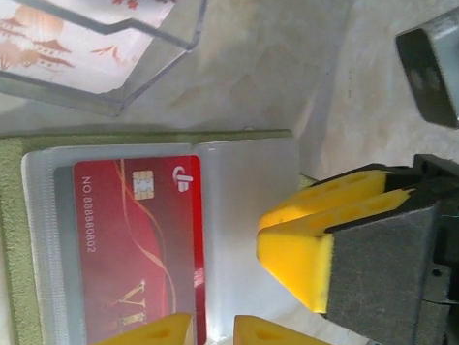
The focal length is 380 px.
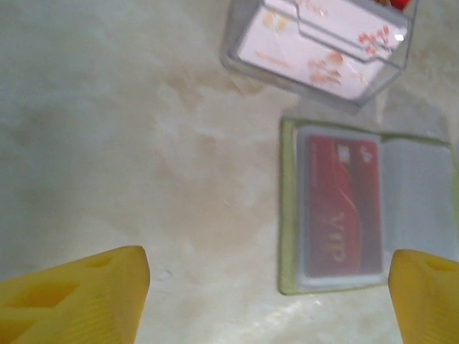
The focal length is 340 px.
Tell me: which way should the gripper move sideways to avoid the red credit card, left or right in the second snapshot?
left

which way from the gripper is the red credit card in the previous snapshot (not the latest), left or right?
left

